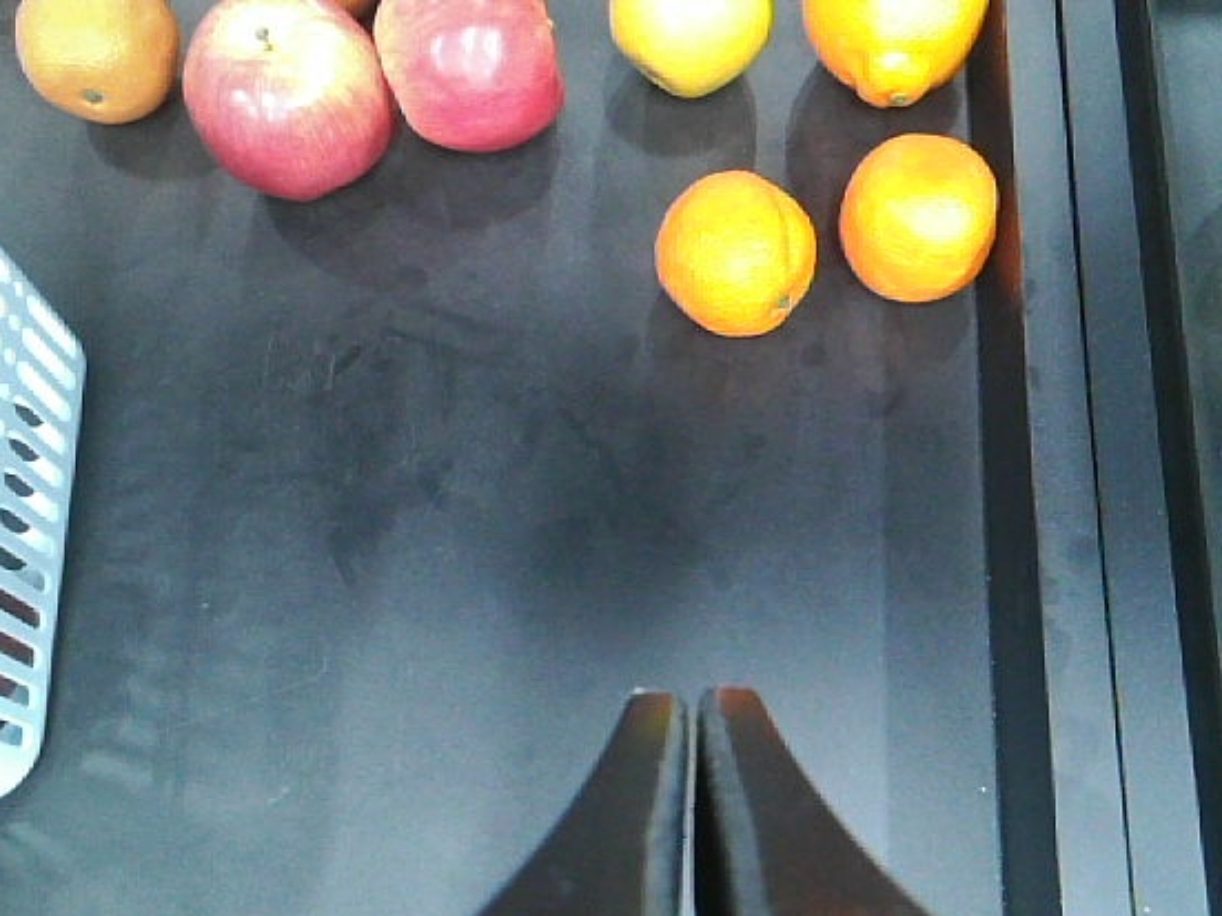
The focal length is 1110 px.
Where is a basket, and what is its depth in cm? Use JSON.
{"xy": [32, 355], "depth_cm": 47.5}
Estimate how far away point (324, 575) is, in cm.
50.0
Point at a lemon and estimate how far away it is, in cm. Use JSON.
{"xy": [693, 45], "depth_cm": 54.6}
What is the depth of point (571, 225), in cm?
57.3
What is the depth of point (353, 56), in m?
0.521
